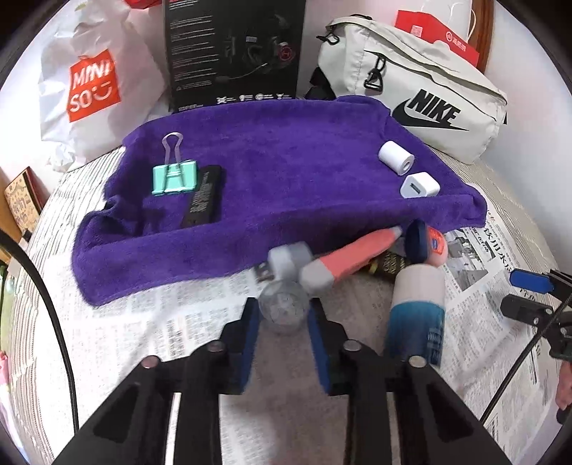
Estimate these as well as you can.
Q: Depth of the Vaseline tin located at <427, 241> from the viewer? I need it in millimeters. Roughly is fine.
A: 140 mm
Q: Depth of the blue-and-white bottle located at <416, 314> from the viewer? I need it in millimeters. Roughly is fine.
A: 93 mm
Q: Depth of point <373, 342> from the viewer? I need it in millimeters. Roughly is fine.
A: 117 mm
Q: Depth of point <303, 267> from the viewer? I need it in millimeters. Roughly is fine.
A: 120 mm
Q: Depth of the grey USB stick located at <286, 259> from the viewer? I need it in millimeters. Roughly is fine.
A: 123 mm
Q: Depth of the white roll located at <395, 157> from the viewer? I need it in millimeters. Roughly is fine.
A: 197 mm
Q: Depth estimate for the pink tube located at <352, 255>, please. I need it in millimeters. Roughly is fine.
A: 122 mm
